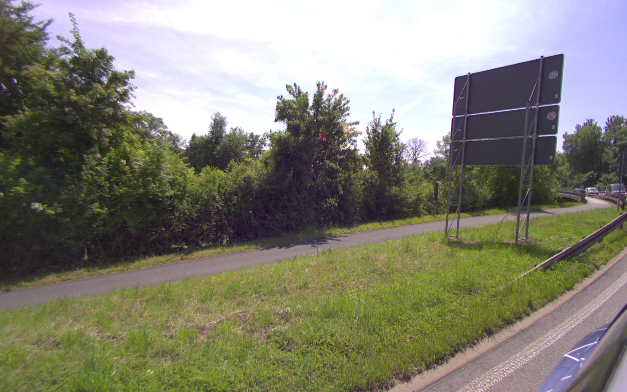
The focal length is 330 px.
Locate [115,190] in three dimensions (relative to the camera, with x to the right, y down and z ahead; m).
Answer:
(-6.33, -0.15, 10.49)

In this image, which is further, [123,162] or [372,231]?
[372,231]

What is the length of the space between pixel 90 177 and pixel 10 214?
2.04 meters

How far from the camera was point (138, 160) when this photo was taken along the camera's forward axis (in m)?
11.1

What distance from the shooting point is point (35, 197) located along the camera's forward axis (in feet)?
30.3

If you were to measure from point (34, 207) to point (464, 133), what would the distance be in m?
12.7

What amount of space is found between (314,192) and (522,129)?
8065 mm

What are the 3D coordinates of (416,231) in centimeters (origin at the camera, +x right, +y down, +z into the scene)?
(430, 144, 1394)

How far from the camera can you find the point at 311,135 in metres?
14.5

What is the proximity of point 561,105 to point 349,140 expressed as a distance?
905 cm

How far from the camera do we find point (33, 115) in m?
10.7

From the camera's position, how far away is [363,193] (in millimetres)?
15684

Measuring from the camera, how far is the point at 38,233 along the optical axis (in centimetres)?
928

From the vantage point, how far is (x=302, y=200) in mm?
13586

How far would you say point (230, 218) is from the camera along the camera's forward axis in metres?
12.5

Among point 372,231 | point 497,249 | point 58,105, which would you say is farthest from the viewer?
point 372,231

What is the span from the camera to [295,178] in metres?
14.2

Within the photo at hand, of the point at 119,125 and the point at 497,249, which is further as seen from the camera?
the point at 119,125

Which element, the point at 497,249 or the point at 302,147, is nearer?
the point at 497,249

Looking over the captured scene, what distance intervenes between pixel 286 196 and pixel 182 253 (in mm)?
4682

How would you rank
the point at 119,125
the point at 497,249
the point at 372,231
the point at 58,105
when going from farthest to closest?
1. the point at 372,231
2. the point at 119,125
3. the point at 58,105
4. the point at 497,249

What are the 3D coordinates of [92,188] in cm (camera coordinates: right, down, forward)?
(-692, -23, 1026)

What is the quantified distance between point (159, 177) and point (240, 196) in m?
2.94
